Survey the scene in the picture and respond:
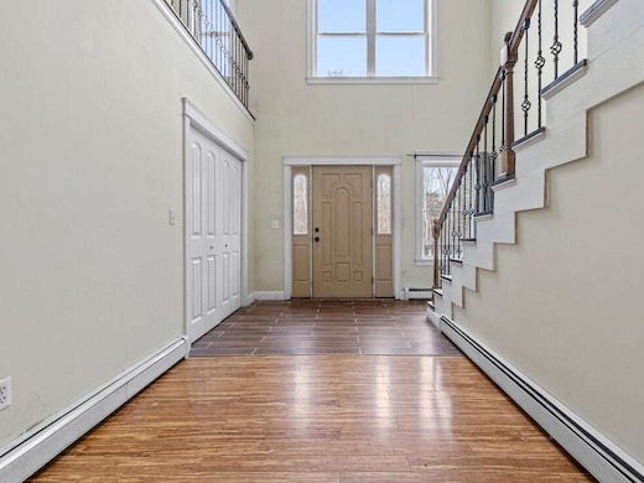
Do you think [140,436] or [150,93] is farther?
[150,93]

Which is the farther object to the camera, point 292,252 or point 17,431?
point 292,252

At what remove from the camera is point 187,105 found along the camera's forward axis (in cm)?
346

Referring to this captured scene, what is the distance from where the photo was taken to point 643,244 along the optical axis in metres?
1.42

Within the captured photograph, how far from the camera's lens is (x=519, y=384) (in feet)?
7.61

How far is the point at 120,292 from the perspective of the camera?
253 cm

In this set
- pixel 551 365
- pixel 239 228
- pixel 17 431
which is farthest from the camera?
pixel 239 228

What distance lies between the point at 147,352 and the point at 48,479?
3.72 ft

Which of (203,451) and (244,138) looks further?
(244,138)

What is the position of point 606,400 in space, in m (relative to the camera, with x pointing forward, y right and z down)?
(1.62, 1.12, 0.63)

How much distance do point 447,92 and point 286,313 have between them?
3.90 m

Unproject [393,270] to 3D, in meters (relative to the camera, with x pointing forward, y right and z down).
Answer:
(6.21, 1.06, 0.43)

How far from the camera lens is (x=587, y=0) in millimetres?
3768

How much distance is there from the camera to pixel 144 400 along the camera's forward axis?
2.55 meters

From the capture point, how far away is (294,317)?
4.90 meters

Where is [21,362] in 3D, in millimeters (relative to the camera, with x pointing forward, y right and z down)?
(1751, -1195, 481)

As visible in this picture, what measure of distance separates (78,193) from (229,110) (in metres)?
3.02

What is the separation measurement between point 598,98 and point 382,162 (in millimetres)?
4495

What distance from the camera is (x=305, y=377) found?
2.87 m

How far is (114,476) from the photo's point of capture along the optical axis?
1770 mm

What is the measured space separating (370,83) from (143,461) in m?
5.52

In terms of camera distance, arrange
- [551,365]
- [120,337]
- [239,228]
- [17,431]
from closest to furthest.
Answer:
[17,431] → [551,365] → [120,337] → [239,228]

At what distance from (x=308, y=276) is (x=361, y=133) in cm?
224
